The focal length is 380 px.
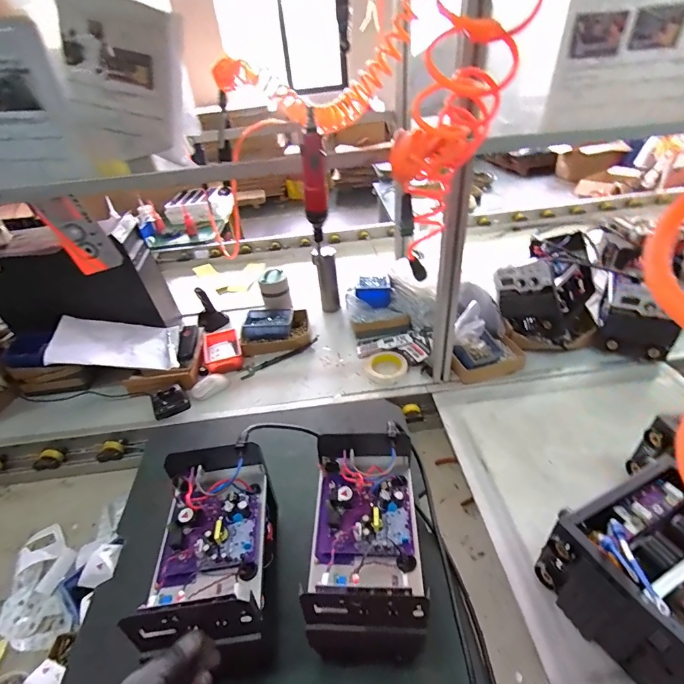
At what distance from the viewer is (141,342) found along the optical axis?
104.3 centimetres

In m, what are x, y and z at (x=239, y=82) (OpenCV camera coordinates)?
(-0.264, -0.667, 0.986)

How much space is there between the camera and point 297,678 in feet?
1.744

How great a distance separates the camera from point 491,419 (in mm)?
850

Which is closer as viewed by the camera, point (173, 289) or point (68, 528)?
point (68, 528)

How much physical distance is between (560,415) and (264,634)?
714mm

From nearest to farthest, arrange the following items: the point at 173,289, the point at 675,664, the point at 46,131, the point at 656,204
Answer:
the point at 675,664
the point at 46,131
the point at 173,289
the point at 656,204

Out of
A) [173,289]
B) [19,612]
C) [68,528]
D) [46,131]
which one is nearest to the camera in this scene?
[46,131]

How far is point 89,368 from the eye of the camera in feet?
3.173

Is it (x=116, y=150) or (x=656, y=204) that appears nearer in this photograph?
(x=116, y=150)

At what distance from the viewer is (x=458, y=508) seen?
30.74 inches

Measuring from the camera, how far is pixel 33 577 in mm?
725

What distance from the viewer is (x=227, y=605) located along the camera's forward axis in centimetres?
44.3

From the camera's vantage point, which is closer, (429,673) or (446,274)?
(429,673)

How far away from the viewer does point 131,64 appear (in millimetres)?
527

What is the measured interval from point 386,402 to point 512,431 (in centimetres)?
28.1

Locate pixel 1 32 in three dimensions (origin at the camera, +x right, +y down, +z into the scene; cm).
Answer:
(-43.2, -39.2, 48.6)

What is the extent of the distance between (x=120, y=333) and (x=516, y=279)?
1051 mm

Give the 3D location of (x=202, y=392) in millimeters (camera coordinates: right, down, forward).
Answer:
(-349, 126, 964)

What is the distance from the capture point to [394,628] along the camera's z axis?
46.8 centimetres

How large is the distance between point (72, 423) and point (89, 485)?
0.565ft

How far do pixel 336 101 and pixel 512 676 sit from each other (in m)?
1.193

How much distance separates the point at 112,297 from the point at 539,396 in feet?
3.636
